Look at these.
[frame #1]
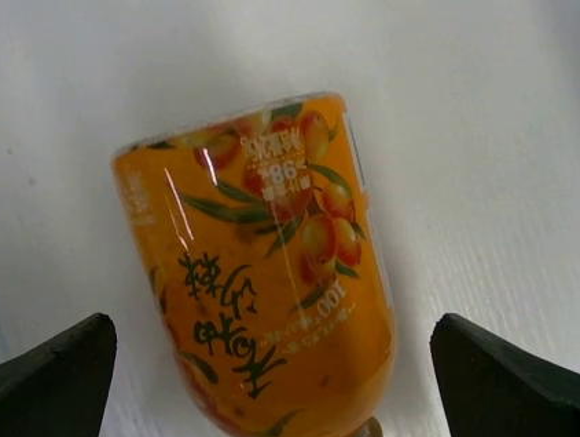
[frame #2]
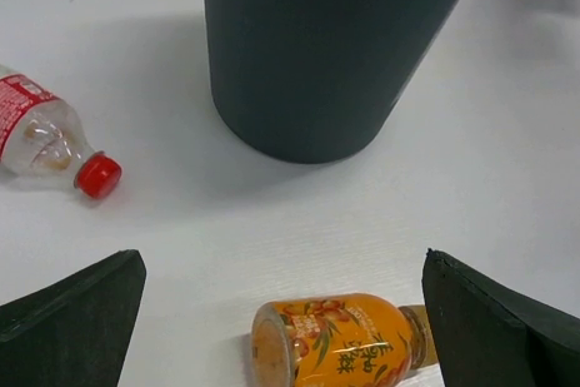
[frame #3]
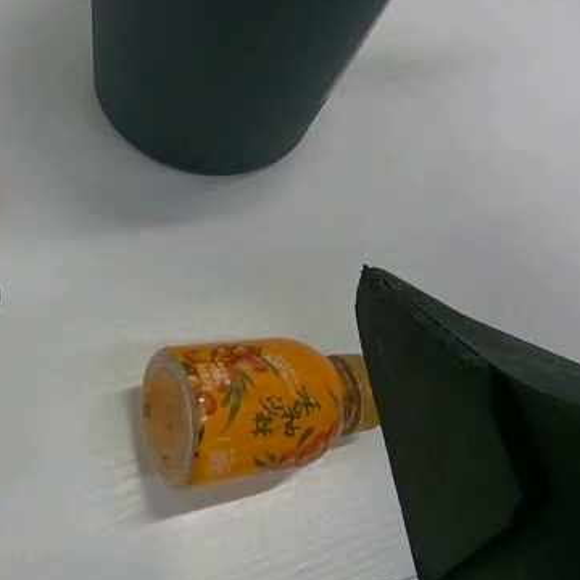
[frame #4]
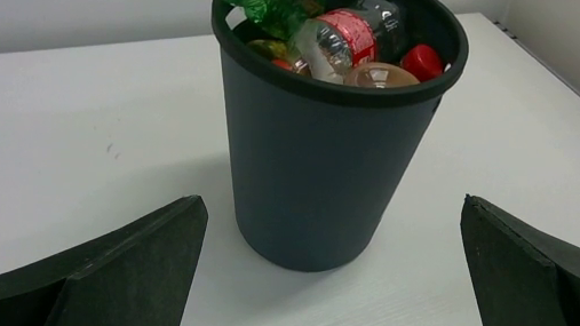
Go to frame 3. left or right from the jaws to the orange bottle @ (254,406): Right
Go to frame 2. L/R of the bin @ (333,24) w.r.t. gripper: Right
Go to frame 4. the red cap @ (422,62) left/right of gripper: Right
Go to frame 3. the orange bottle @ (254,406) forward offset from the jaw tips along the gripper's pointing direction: 2.7 centimeters
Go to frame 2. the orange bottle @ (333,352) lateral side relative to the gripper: Right
